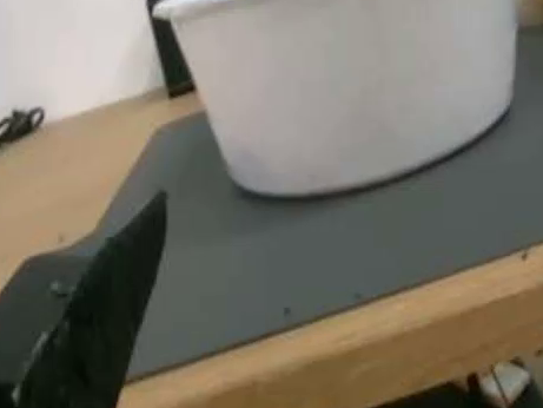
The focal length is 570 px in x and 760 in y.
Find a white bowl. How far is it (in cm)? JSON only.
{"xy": [350, 58], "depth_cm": 27.0}
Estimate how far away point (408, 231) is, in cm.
25.7
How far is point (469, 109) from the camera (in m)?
0.303
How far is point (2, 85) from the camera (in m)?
0.804
